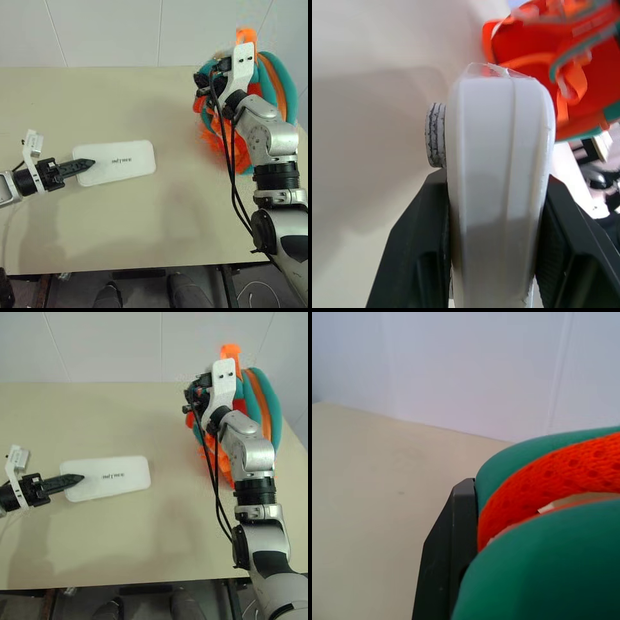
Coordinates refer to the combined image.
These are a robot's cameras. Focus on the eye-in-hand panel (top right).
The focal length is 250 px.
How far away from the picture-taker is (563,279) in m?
0.056

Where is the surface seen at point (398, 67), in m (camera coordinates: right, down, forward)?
(-0.043, -0.055, 0.160)

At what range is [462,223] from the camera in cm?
6.3

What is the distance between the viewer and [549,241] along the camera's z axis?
6.1cm

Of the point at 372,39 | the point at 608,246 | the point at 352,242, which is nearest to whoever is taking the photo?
the point at 608,246

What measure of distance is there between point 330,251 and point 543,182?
0.087 m

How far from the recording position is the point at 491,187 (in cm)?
6.1

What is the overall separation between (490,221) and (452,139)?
0.073ft

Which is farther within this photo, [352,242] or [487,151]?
[352,242]

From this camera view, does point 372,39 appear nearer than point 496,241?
No

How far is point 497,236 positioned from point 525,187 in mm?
14

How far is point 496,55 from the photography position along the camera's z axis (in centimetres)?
26.4

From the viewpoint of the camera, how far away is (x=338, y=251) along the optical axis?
101mm

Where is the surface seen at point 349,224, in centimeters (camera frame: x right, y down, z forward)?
(-5.0, 3.0, 10.7)

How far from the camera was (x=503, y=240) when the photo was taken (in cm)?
6.4

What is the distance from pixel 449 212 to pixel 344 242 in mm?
63

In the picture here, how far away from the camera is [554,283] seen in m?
0.059
